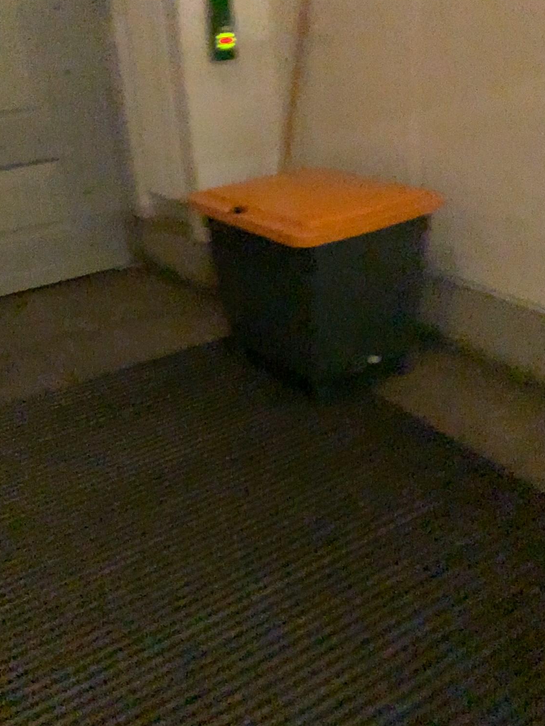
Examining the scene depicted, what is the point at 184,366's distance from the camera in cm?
310

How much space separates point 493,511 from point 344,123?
1.92 metres

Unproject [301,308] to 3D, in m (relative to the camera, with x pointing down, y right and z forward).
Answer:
(-0.19, 0.10, 2.63)

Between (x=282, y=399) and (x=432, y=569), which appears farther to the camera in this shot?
(x=282, y=399)

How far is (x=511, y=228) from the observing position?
270 centimetres

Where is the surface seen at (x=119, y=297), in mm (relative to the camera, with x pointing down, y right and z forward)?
(-333, -778, 3857)

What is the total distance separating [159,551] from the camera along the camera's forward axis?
210 cm

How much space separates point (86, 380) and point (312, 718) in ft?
5.76

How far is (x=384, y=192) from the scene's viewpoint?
262 centimetres

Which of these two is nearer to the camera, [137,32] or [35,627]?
[35,627]

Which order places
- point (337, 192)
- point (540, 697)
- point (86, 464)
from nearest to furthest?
point (540, 697) → point (86, 464) → point (337, 192)

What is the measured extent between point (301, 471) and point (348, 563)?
432 millimetres

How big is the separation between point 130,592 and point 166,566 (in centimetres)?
12

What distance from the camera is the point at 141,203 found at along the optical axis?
417 cm

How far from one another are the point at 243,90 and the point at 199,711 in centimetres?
271

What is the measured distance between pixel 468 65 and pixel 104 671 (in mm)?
2222

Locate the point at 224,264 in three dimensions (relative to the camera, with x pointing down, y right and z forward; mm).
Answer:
(-405, -197, 3131)

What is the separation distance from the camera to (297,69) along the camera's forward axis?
3555 millimetres

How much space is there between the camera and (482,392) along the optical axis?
2747 millimetres

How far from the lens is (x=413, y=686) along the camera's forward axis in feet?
5.45

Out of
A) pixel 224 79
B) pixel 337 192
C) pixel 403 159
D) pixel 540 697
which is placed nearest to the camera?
pixel 540 697

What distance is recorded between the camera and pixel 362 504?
2229 mm

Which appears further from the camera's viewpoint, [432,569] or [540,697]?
[432,569]
